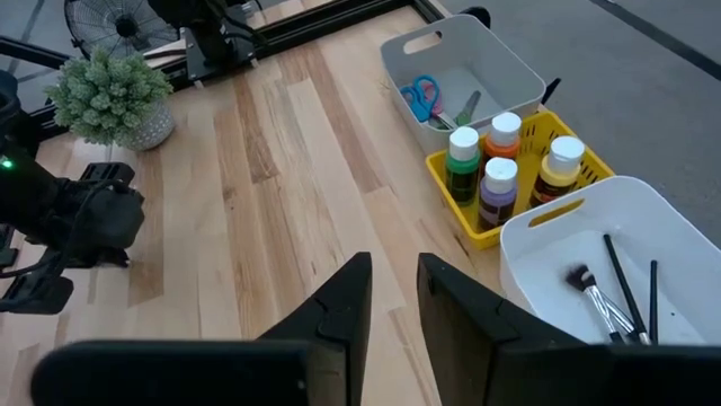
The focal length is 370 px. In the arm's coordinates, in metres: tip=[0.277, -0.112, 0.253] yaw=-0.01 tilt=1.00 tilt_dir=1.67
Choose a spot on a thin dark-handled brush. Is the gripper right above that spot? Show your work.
Thin dark-handled brush: at (655, 263)
Where the gripper would land: (423, 400)
Gap right in the image ≈ 0.222 m
Gap up in the image ≈ 0.103 m
Image right, in the arm's axes = (cos(yaw), sin(yaw)) = (cos(-0.01), sin(-0.01)) = (1.000, -0.010)
Image up, in the arm's axes = (-sin(yaw), cos(yaw)) = (0.010, 1.000)
Move = gap right · image right + gap up · image up = 0.222 · (1.000, -0.010) + 0.103 · (0.010, 1.000) = (0.223, 0.101) m
Goal = tip + move = (0.277, -0.112) + (0.223, 0.101) = (0.500, -0.011) m
Length of the move = √(0.223² + 0.101²) = 0.245 m
Lined up (within 0.02 m)? 0.245 ≥ 0.02, so no
